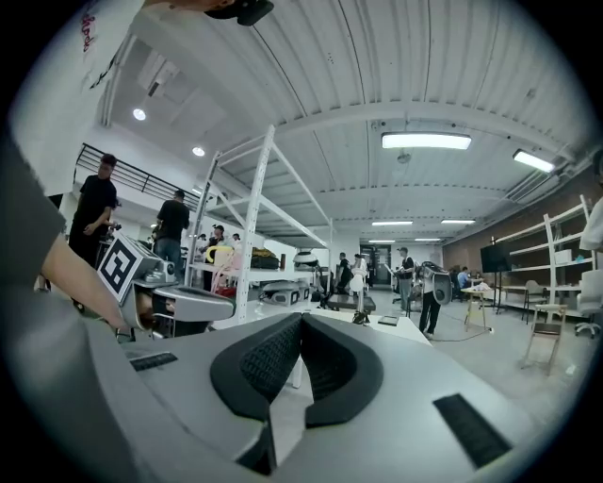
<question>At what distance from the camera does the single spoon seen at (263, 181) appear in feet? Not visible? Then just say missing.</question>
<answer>missing</answer>
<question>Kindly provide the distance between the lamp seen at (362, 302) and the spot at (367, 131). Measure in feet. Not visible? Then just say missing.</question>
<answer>around 6.9 ft</answer>
